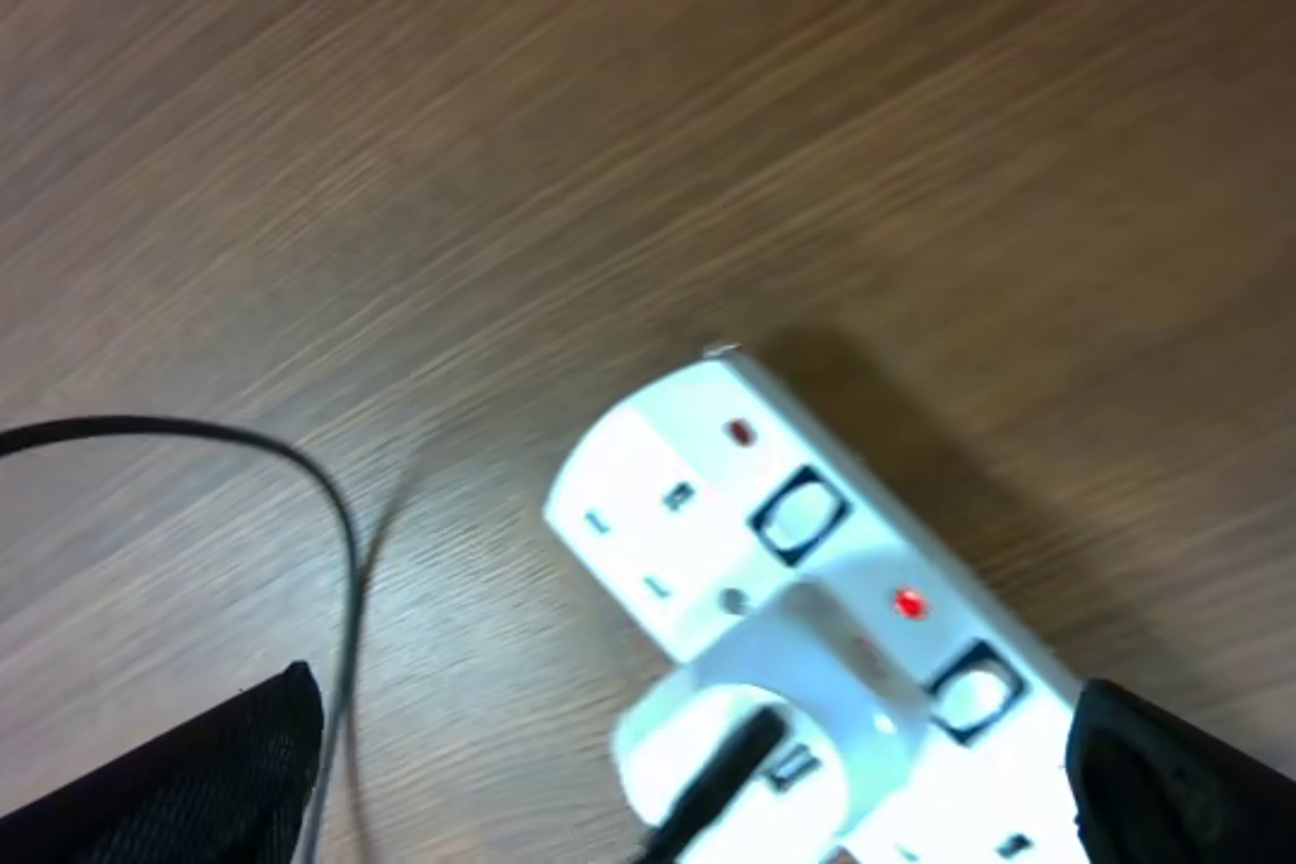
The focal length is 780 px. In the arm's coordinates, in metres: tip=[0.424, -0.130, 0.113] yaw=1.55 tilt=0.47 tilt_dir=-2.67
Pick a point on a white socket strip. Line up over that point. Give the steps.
White socket strip: pixel (716, 502)
Spot straight below the gripper: (791, 568)
Error right in the picture ≈ -0.018 m
Error up in the picture ≈ 0.015 m
Picture right, in the arm's axes = (cos(yaw), sin(yaw)) = (cos(1.55), sin(1.55)) = (0.021, 1.000)
Picture up, in the arm's axes = (-sin(yaw), cos(yaw)) = (-1.000, 0.021)
Move = error right · picture right + error up · picture up = -0.018 · (0.021, 1.000) + 0.015 · (-1.000, 0.021) = (-0.015, -0.018) m
Target = tip + move = (0.424, -0.130) + (-0.015, -0.018) = (0.409, -0.148) m
Length of the move = √((-0.015)² + (-0.018)²) = 0.023 m
Lined up already (within 0.02 m)? 0.023 ≥ 0.02, so no
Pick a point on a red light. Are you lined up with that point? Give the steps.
Red light: pixel (908, 601)
Spot straight below the gripper: (791, 568)
Error right in the picture ≈ 0.028 m
Error up in the picture ≈ -0.007 m
Picture right, in the arm's axes = (cos(yaw), sin(yaw)) = (cos(1.55), sin(1.55)) = (0.021, 1.000)
Picture up, in the arm's axes = (-sin(yaw), cos(yaw)) = (-1.000, 0.021)
Move = error right · picture right + error up · picture up = 0.028 · (0.021, 1.000) + (-0.007) · (-1.000, 0.021) = (0.008, 0.028) m
Target = tip + move = (0.424, -0.130) + (0.008, 0.028) = (0.432, -0.102) m
Length of the move = √(0.008² + 0.028²) = 0.029 m
Lined up (within 0.02 m)? 0.029 ≥ 0.02, so no
